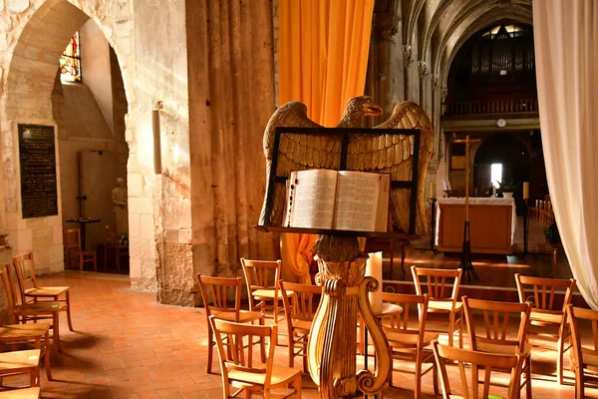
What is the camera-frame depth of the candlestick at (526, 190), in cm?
758.6
